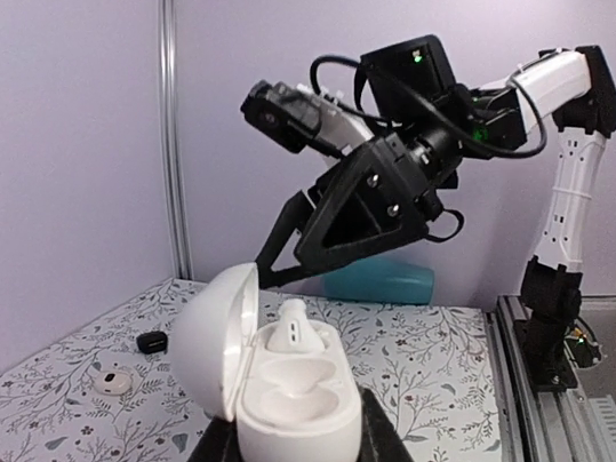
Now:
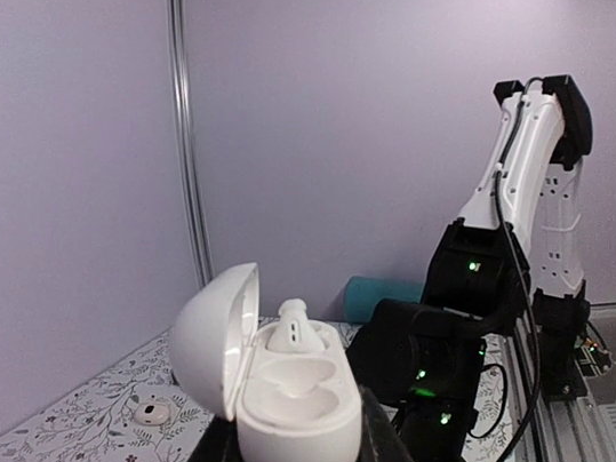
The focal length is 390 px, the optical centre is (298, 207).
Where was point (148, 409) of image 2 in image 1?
[108, 378]
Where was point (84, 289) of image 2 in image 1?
[50, 247]
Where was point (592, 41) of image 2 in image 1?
[597, 26]
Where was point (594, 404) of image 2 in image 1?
[585, 397]
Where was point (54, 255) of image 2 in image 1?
[20, 208]
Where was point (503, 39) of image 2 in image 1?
[506, 14]
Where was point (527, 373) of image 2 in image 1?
[513, 361]
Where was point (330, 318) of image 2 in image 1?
[308, 292]
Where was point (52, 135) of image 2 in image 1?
[27, 82]
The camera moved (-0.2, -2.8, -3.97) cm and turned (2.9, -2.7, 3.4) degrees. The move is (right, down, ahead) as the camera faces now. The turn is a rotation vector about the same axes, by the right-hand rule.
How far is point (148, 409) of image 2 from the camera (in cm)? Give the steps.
In image 1: (108, 378)
Lens distortion: too large to triangulate
Estimated depth ≈ 50.3 cm
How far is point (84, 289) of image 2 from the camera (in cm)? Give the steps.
In image 1: (50, 247)
Lens distortion: too large to triangulate
Estimated depth ≈ 63.9 cm
